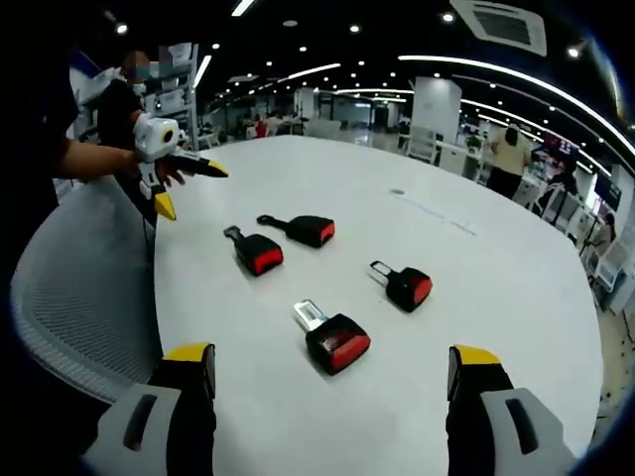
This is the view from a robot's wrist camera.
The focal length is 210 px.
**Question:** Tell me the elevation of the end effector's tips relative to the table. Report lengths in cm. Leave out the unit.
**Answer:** 8.1

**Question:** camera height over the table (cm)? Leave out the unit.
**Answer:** 20.4

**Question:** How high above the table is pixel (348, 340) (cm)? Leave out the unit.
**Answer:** 2.8

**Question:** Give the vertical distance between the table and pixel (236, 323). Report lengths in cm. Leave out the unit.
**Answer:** 0.0

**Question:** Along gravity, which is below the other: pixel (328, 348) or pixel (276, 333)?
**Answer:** pixel (276, 333)

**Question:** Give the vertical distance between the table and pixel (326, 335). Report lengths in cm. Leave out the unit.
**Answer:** 2.8

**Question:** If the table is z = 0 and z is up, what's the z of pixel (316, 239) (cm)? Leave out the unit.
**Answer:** 1.9

